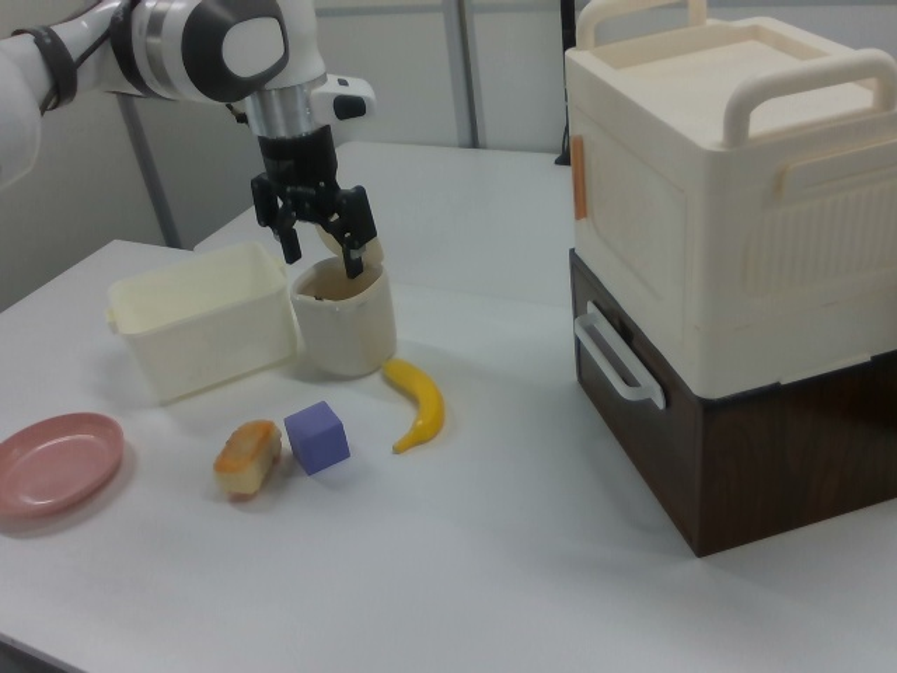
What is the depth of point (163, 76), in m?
0.739
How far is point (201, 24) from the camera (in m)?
0.707
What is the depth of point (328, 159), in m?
0.877
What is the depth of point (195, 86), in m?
0.729
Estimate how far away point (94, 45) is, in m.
0.754
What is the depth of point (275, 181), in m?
0.877
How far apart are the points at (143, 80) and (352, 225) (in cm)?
24.1
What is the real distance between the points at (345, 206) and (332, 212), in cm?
4.0
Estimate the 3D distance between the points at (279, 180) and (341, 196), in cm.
6.5
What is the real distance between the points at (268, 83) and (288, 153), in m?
0.073
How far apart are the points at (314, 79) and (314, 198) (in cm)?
12.7
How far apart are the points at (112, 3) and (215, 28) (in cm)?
12.2
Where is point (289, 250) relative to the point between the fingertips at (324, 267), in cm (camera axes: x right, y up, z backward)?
-4.1, 2.0, -0.9
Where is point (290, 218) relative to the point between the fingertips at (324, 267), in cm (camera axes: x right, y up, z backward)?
-3.5, 5.3, 1.9
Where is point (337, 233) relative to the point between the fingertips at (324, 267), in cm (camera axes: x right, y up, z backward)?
2.2, 3.1, 5.9
